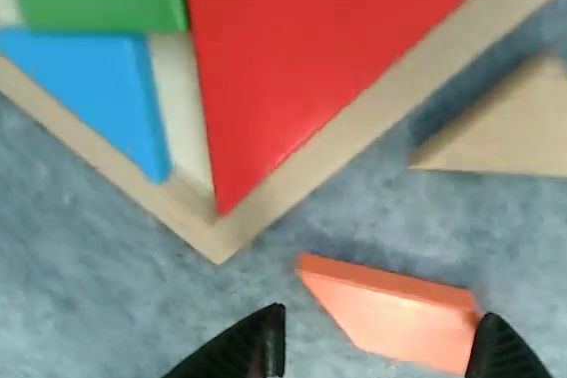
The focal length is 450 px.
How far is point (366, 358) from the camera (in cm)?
14.7
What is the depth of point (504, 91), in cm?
8.7
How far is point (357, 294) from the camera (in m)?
0.12
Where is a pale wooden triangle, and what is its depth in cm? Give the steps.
Pixel: (527, 143)
Opposite edges: (515, 173), (521, 66)
Size in pixels = √((521 − 515)² + (173 − 66)²) = 107 px
Physical size ≈ 2.1 cm
Depth = focal length × physical size ÷ size in pixels = 450 × 2.1 ÷ 107 = 8.8 cm
